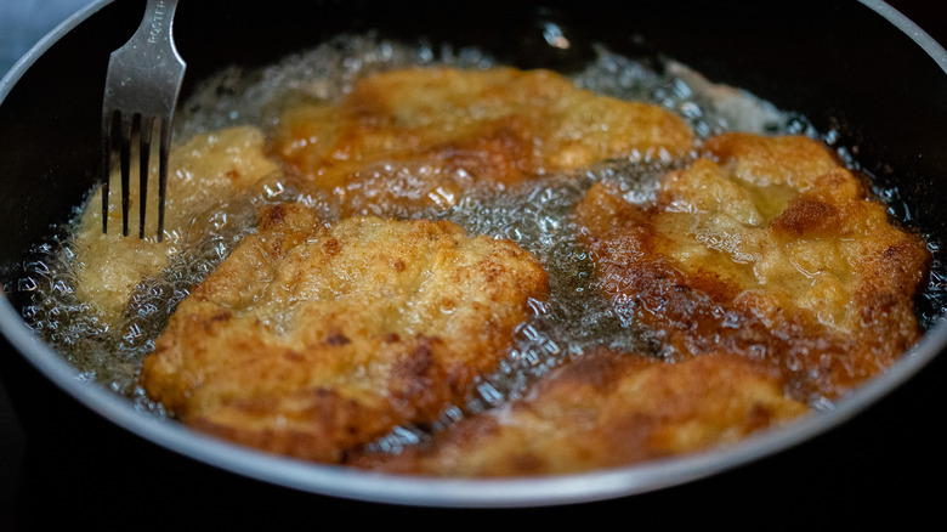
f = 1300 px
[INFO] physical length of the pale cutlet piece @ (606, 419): 0.110 m
